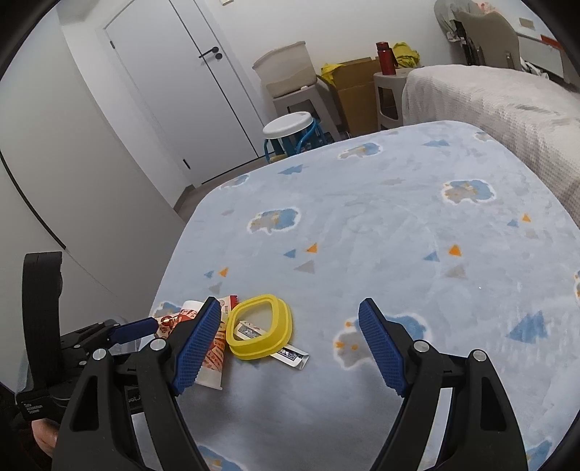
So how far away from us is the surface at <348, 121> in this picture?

48.1 in or so.

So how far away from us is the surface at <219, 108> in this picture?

56.8 in or so.

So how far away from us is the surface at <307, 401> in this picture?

6.2 in or so.

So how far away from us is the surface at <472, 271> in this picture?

6.6 in or so.

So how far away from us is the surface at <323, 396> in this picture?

6.2 in or so.

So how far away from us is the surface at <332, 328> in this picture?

7.8 in or so.

